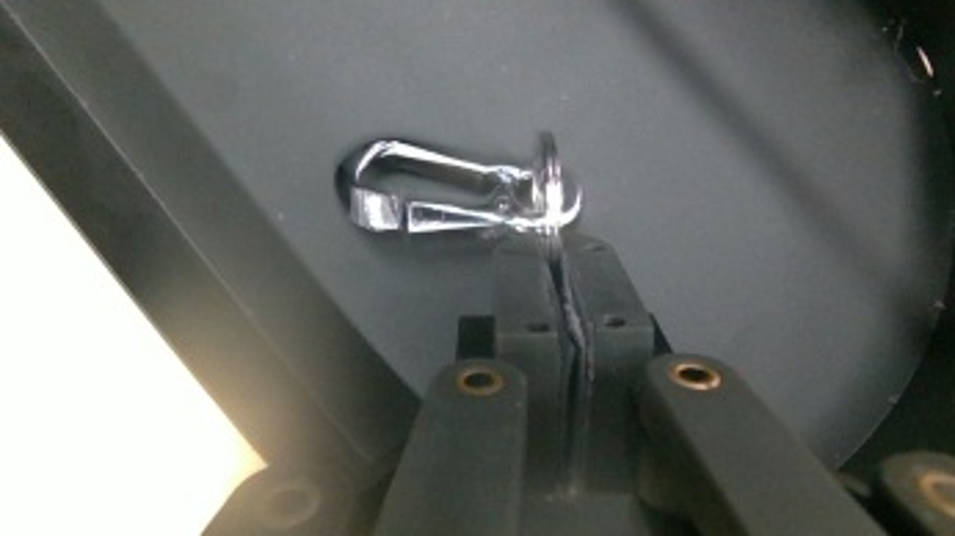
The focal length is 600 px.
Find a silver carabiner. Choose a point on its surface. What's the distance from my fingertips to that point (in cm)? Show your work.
Where the fingertips would meet: at (543, 283), depth ~ 11.2 cm
Silver carabiner: at (531, 203), depth ~ 12.6 cm
Ahead = object depth - fingertip depth = 12.6 - 11.2 = 1.4 cm
Right of the fingertips ~ -0.1 cm
Down from the fingertips ~ -1.6 cm
Distance = sqrt(ahead**2 + right**2 + down**2) = sqrt(1.4**2 + (-0.1)**2 + (-1.6)**2) = 2.1 cm
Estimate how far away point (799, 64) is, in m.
0.130
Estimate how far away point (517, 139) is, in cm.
13.0
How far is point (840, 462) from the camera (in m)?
0.131
